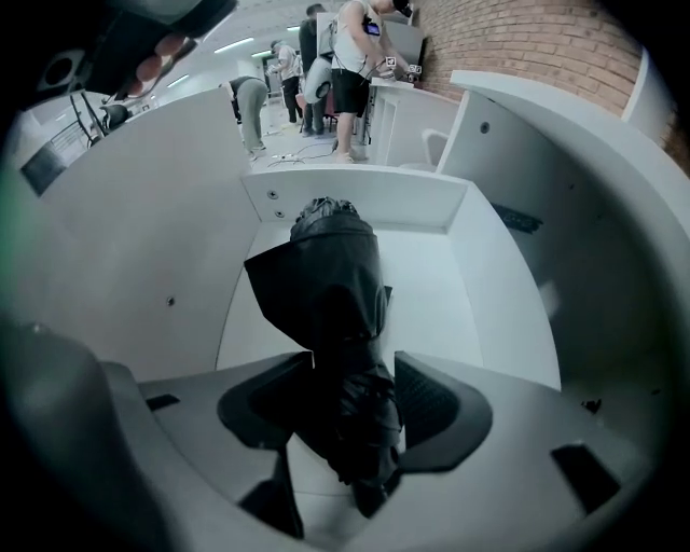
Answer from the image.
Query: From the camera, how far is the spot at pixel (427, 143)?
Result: roughly 55.1cm
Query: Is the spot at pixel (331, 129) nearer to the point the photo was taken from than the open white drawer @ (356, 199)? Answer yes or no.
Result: no
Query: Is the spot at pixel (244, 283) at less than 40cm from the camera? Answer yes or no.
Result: yes
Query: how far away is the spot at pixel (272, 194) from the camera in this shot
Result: roughly 18.3cm
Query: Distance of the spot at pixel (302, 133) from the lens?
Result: roughly 197.0cm
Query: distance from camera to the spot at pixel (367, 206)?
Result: roughly 20.3cm
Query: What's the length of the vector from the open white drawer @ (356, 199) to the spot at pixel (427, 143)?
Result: roughly 66.9cm
